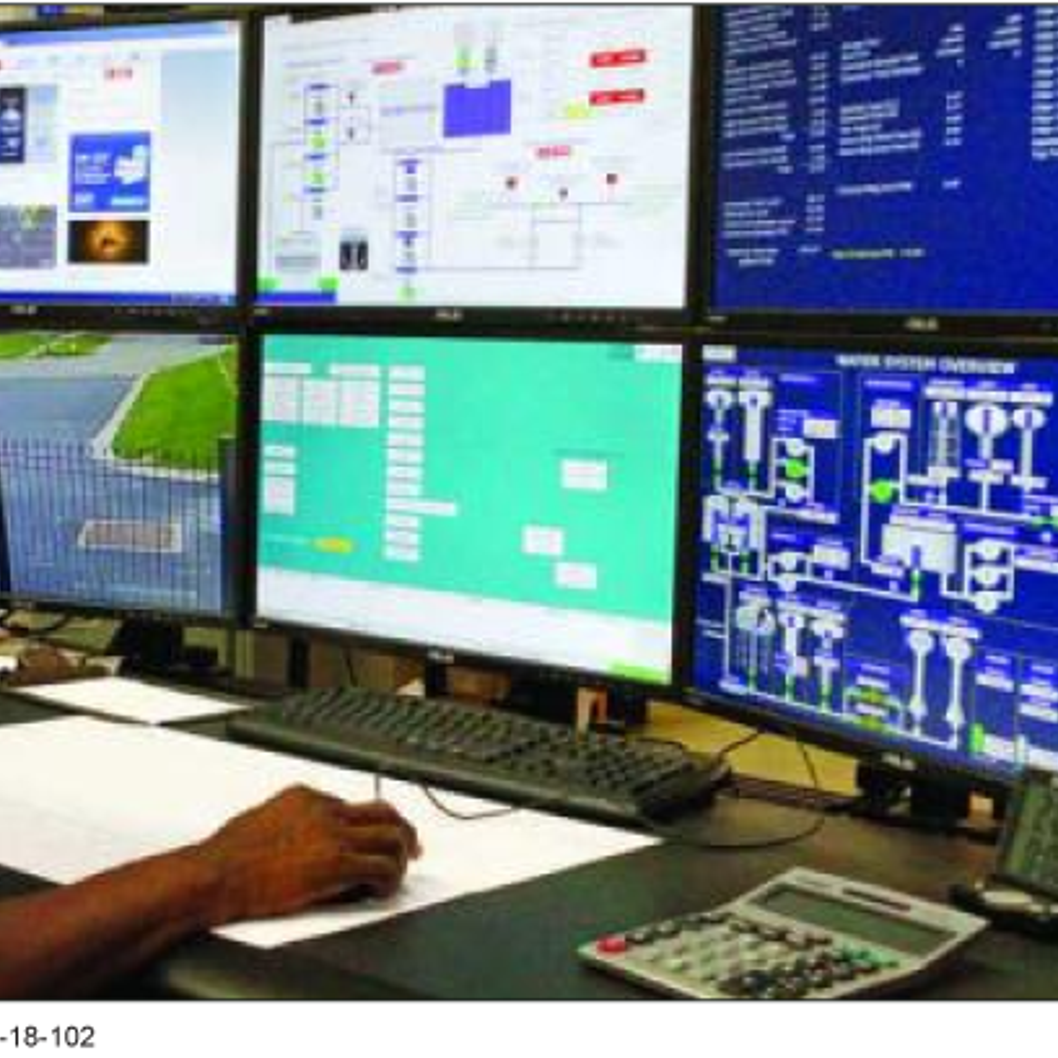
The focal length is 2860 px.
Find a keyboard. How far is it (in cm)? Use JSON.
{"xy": [488, 755], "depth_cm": 238.3}
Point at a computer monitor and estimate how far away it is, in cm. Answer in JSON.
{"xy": [973, 564], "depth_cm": 212.0}
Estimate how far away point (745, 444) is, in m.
2.319
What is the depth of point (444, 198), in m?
2.622
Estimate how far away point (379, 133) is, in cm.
267.4
